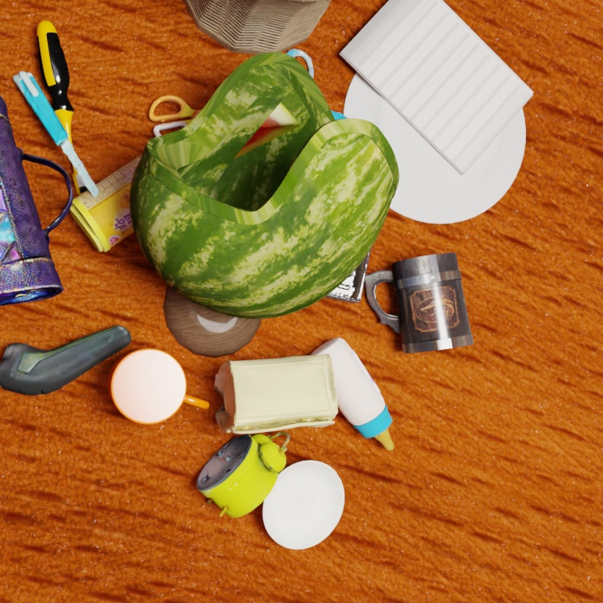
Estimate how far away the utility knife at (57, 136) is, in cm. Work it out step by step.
Opposite edges: (19, 71), (97, 195)
Physical size parallel to the image plane: about 15.9 cm
Size in pixels = sqrt((97 - 19)^2 + (195 - 71)^2) = 146 px
Focal length: about 770 px
Depth = focal length * physical size / size in pixels = 770 * 15.9 / 146 = 83.9 cm
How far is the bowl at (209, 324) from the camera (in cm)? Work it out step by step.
Opposite edges: (163, 306), (253, 337)
Physical size parallel to the image plane: about 10.9 cm
Size in pixels = sqrt((253 - 163)^2 + (337 - 306)^2) = 95 px
Depth = focal length * physical size / size in pixels = 770 * 10.9 / 95 = 88.3 cm
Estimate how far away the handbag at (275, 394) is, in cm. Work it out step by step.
Opposite edges: (215, 414), (338, 404)
Physical size parallel to the image plane: about 13.5 cm
Size in pixels = sqrt((338 - 215)^2 + (414 - 404)^2) = 123 px
Depth = focal length * physical size / size in pixels = 770 * 13.5 / 123 = 84.5 cm
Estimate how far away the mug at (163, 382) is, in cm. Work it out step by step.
Opposite edges: (114, 403), (209, 403)
Physical size parallel to the image plane: about 10.3 cm
Size in pixels = 209 - 114 = 95 px
Depth = focal length * physical size / size in pixels = 770 * 10.3 / 95 = 83.5 cm
